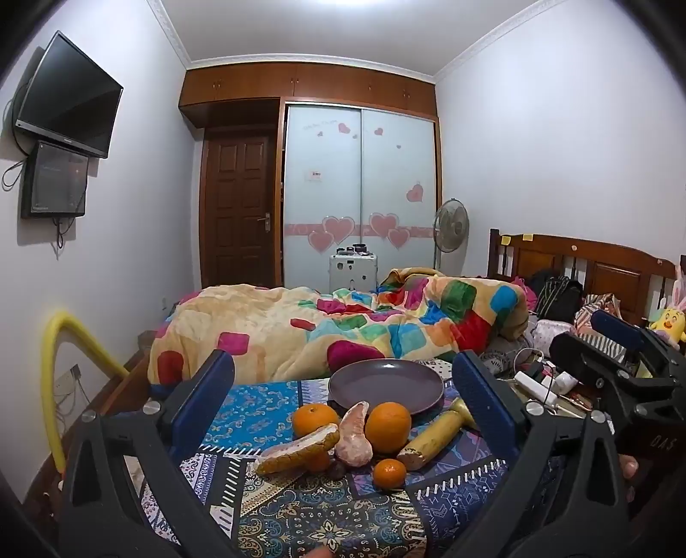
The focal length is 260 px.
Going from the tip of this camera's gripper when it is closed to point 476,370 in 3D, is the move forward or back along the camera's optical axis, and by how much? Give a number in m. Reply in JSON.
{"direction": "back", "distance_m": 0.040}

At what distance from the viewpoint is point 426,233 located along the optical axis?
95.58 inches

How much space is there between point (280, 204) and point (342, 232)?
1.932ft

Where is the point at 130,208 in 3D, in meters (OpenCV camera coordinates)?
(-1.422, -0.456, 1.288)

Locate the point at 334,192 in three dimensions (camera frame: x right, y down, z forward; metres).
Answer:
(-0.086, -0.738, 2.221)

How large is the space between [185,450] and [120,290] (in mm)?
1751

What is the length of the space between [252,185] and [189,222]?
0.809 meters

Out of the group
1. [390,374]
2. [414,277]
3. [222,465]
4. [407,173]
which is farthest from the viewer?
[407,173]

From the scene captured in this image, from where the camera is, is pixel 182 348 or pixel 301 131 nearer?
pixel 182 348

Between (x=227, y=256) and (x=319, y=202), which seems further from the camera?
(x=227, y=256)

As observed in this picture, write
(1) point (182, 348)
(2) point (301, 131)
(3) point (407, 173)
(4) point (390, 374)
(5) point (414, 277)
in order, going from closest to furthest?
(4) point (390, 374), (1) point (182, 348), (5) point (414, 277), (2) point (301, 131), (3) point (407, 173)

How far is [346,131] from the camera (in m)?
2.139

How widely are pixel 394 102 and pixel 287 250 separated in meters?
1.767

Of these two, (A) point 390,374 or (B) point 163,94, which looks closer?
(A) point 390,374

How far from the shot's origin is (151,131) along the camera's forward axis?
1.369m

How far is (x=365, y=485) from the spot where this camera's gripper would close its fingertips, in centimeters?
21.9

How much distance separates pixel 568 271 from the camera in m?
1.082

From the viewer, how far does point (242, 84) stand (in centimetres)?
182.1

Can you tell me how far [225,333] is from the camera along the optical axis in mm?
701

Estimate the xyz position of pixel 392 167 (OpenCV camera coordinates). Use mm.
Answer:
(451, -1012, 2266)

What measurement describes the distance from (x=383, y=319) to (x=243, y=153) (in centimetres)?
253.0

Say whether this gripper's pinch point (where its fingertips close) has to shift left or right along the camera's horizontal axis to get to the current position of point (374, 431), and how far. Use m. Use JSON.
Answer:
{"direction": "right", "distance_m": 0.036}

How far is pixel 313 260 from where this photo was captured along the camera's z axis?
2280mm

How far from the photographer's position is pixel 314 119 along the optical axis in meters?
2.069

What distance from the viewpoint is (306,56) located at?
1855mm

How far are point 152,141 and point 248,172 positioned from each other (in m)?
1.220

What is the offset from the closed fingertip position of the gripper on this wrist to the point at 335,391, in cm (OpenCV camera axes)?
(-1.4, 15.4, 27.5)
